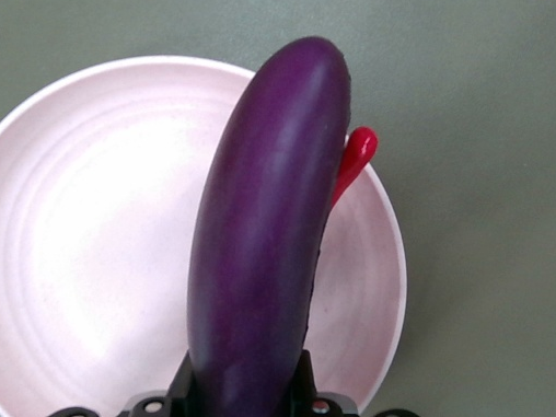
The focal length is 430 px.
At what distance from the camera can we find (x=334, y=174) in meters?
0.115

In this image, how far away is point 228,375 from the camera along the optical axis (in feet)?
0.377

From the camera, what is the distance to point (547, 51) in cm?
18.8

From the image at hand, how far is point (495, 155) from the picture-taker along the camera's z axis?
0.643 feet

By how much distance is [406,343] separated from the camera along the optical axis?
21.2 cm

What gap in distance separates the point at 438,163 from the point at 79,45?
0.560ft

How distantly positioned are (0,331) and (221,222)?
6.00 inches

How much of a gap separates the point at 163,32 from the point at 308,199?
123 mm

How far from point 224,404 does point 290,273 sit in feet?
0.142

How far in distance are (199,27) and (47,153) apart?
0.087 metres

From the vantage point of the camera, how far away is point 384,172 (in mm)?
197

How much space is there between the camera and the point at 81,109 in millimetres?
179

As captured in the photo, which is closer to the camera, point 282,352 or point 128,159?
point 282,352

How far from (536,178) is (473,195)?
0.030 meters

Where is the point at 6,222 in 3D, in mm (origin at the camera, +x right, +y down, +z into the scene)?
(-124, 7, 190)

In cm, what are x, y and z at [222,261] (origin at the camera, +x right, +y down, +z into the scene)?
(-1.4, 1.4, 11.0)

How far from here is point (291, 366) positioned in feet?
0.400

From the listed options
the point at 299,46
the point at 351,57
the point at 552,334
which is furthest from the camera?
the point at 552,334

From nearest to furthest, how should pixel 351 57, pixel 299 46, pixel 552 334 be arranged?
pixel 299 46
pixel 351 57
pixel 552 334

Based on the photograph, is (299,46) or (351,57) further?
(351,57)

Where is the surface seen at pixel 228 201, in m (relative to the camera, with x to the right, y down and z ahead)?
(-0.013, -0.002, 0.110)

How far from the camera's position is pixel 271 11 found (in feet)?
0.608
